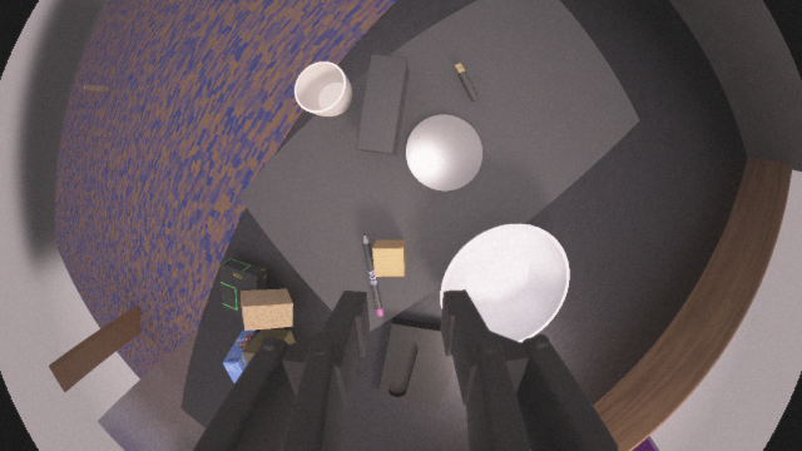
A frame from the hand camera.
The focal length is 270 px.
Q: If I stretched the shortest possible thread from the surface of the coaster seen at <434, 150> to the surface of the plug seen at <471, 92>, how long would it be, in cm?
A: Roughly 2.6cm.
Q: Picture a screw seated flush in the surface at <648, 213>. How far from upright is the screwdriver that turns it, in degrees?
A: Roughly 0°.
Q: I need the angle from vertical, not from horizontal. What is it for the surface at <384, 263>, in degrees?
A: Roughly 90°.
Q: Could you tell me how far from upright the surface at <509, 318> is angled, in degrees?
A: Roughly 43°.
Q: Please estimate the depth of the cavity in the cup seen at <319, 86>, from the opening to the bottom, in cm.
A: Roughly 5.5cm.
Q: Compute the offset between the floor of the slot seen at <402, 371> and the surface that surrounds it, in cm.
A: Roughly 0.9cm.
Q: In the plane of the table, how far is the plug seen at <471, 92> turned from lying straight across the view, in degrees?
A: Roughly 65°.
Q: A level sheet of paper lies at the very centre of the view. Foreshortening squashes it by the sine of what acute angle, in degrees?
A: Roughly 77°.
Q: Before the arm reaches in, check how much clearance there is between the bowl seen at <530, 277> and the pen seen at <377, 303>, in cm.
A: Roughly 8.8cm.
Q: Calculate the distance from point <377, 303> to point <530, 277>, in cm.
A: Roughly 21.2cm.
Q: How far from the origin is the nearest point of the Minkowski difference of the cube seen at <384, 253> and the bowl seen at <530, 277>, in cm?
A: Roughly 4.5cm.
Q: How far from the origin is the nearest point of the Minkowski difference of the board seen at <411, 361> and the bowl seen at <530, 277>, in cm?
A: Roughly 2.4cm.
